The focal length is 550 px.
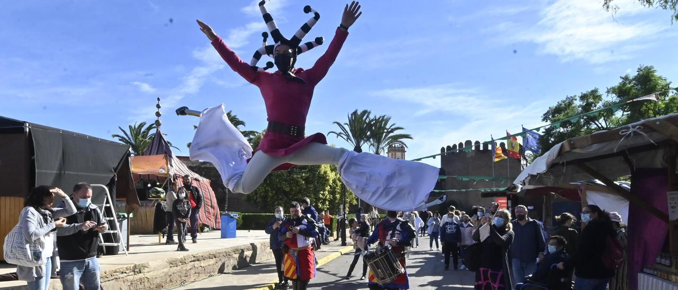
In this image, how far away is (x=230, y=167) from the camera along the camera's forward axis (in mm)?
5223

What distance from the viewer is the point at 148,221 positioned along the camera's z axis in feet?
67.4

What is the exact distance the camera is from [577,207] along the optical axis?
17.8m

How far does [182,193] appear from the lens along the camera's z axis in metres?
12.7

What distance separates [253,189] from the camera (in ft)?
16.7

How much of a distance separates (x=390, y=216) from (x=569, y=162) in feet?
8.82

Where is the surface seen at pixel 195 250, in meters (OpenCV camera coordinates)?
(-3.10, 2.28, 11.93)

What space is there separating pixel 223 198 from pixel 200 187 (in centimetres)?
1828

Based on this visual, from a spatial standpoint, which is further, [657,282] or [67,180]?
[67,180]

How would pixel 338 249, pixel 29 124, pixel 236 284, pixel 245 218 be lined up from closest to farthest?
pixel 29 124 → pixel 236 284 → pixel 338 249 → pixel 245 218

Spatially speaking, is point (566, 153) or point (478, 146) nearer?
point (566, 153)

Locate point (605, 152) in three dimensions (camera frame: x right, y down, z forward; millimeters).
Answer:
(2966, 80, 6141)

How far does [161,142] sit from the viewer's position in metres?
20.0

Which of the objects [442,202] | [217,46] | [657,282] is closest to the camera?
[442,202]

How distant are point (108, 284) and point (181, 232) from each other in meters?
3.77

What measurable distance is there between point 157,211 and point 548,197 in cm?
1315

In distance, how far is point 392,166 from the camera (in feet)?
14.0

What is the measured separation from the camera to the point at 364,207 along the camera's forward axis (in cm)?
4175

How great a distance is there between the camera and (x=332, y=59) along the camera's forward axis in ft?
16.8

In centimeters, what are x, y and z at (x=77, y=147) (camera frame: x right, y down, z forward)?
(-468, 4, 987)

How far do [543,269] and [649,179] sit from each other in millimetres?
1941

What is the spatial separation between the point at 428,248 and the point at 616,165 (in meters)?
14.7

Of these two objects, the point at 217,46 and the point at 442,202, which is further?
the point at 217,46
